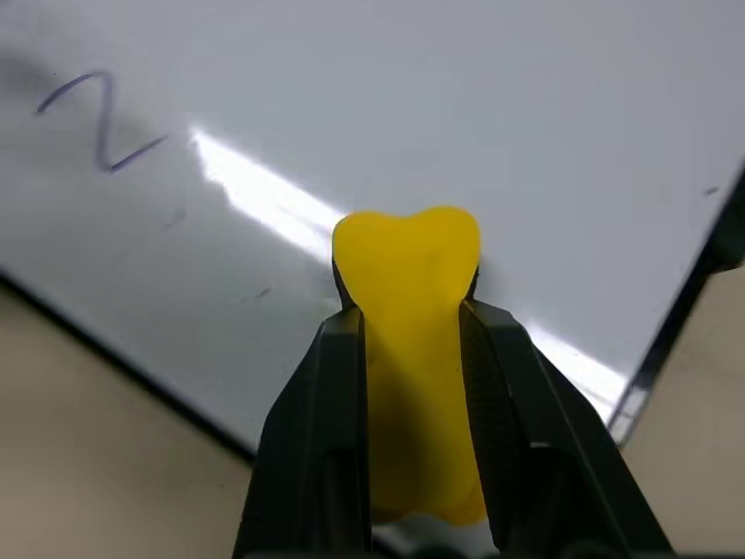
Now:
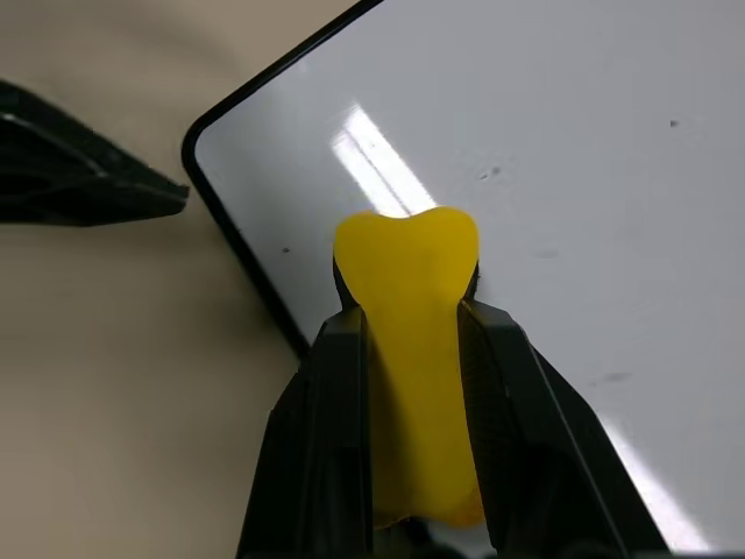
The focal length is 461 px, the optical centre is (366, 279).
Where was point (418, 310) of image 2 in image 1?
moved
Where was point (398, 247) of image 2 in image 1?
moved
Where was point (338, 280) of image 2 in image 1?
on the gripper
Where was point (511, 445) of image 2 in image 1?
on the gripper
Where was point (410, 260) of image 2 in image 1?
moved
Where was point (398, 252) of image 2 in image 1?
moved
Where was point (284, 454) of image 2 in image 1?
on the gripper
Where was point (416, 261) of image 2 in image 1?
moved
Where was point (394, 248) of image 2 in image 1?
moved
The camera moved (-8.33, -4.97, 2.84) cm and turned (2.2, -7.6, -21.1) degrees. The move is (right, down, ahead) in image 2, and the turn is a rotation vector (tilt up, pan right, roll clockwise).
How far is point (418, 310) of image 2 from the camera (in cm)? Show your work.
In image 1: it moved, so can't triangulate
Depth by eye ≈ 9.8 cm
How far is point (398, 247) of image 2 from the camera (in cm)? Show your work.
In image 1: it moved, so can't triangulate
Depth by eye ≈ 10.4 cm
